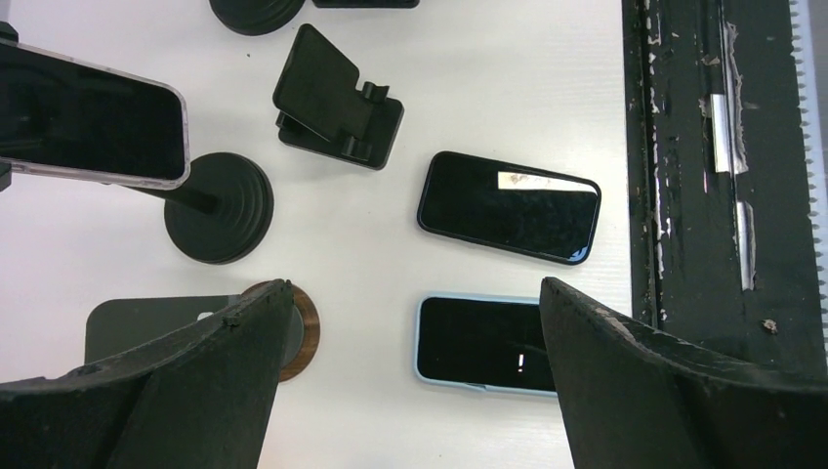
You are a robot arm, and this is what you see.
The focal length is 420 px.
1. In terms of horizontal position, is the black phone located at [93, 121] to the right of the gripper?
no
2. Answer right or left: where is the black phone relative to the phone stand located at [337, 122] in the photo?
left
